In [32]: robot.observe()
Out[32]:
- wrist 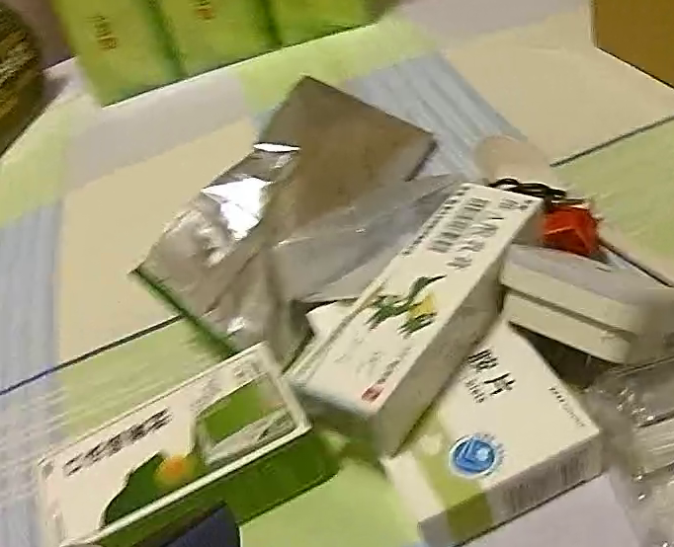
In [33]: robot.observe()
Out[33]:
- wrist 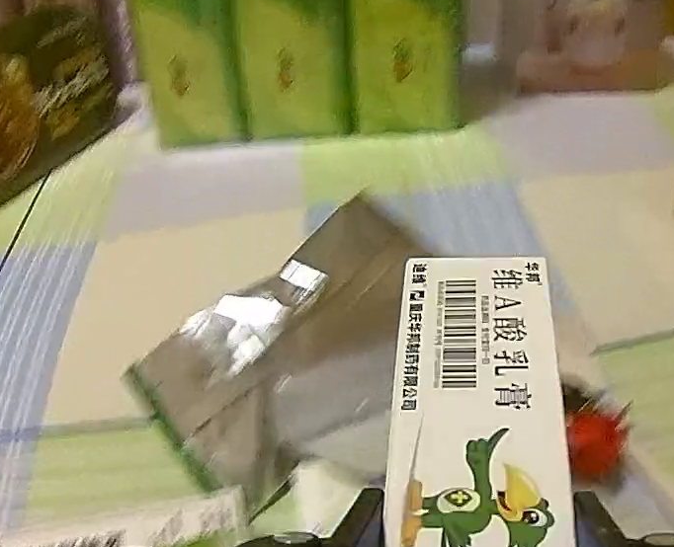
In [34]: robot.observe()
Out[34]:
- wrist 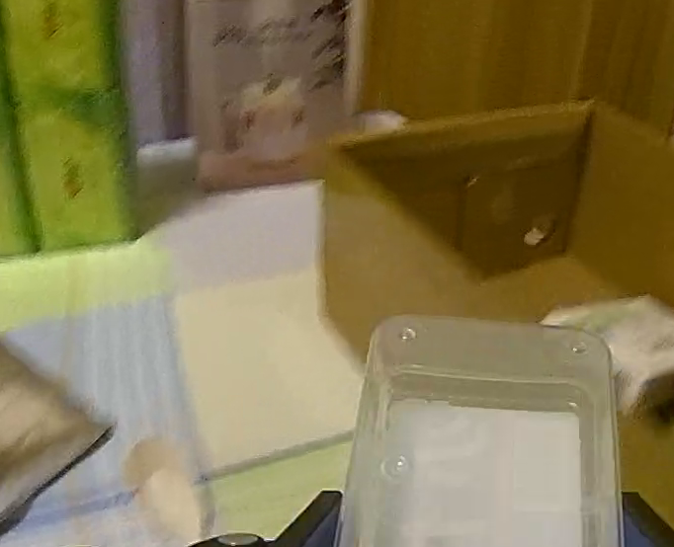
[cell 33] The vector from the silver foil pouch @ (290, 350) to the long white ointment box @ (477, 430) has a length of 7 inches.
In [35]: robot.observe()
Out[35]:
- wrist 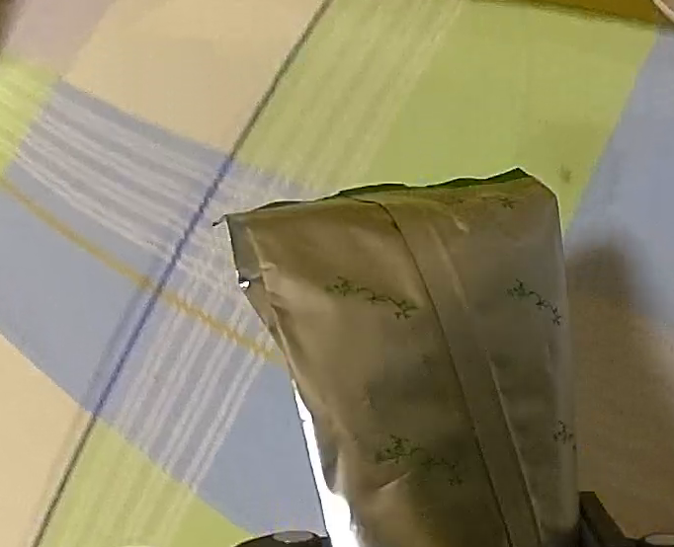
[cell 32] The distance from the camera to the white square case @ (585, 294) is 10 inches.
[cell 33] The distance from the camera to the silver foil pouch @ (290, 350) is 12 inches.
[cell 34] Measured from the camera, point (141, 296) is 20 inches away.
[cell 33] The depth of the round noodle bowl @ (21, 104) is 21 inches.
